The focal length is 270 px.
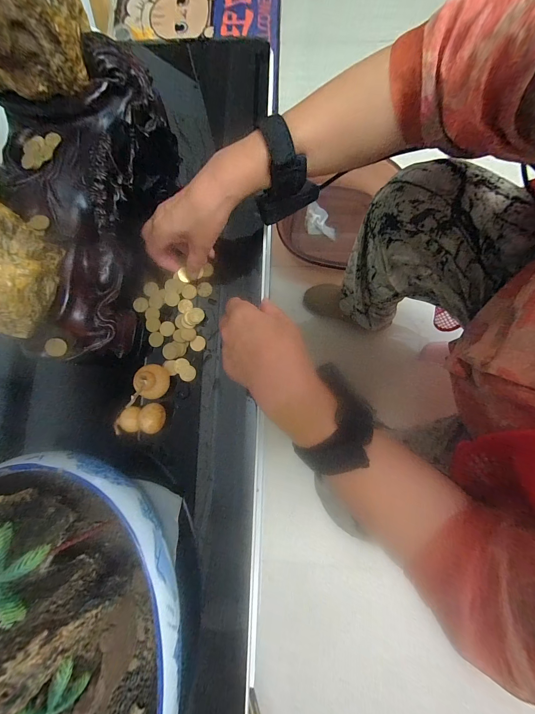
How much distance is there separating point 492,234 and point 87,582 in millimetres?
546

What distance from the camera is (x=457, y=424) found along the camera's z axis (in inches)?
14.47

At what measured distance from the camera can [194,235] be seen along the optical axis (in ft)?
0.920

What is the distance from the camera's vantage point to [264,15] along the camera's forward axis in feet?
2.108

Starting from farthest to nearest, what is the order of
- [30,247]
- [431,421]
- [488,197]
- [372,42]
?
1. [372,42]
2. [431,421]
3. [488,197]
4. [30,247]

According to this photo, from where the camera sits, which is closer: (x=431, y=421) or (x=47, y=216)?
(x=47, y=216)

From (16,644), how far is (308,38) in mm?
1501

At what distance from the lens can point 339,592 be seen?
3.580 feet

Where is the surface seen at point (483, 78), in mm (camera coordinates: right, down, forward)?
(143, -187, 177)

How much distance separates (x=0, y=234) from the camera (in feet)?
0.773

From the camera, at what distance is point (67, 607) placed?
223mm

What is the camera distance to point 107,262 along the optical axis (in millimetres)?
298

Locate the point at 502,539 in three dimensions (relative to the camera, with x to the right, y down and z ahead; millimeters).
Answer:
(167, 129, 206)

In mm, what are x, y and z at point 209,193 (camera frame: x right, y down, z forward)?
(-58, -162, 257)

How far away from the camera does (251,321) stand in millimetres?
244

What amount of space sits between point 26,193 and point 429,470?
0.513 metres

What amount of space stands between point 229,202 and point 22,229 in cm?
20.3

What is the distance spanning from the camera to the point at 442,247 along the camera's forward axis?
0.329 meters

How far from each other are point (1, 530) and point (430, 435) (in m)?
0.417

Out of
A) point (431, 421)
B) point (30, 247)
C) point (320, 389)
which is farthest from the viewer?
point (431, 421)

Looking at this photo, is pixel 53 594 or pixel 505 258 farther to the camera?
pixel 505 258

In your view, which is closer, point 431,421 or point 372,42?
point 431,421

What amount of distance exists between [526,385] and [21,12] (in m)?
0.545
